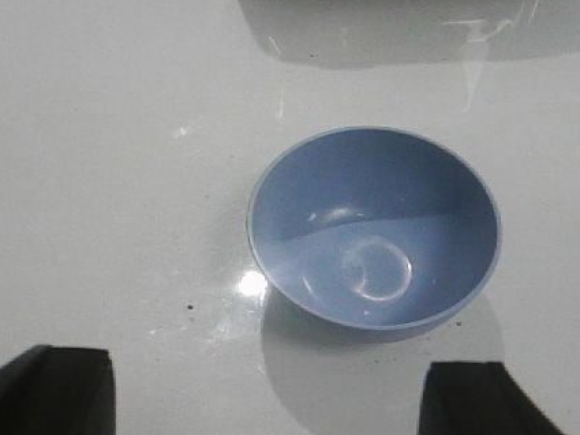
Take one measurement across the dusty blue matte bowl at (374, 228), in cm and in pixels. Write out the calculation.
True span: about 13.3 cm
Edges: (254, 189), (491, 268)
Span in pixels = sqrt((491 - 254)^2 + (268 - 189)^2) = 250 px
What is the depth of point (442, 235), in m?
0.398
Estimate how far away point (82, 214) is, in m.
0.437
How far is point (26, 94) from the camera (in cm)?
50.2
